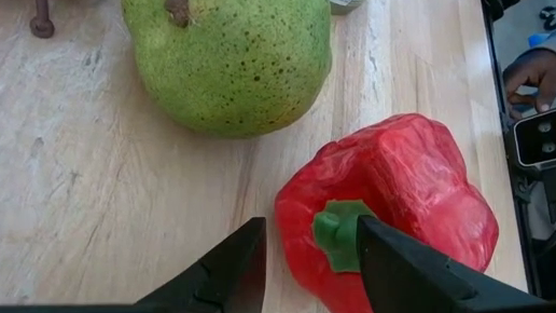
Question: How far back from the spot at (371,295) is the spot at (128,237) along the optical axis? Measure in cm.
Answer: 3.2cm

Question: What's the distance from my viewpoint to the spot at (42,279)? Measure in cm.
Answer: 10.7cm

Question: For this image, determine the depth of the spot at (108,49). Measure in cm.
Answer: 14.1cm

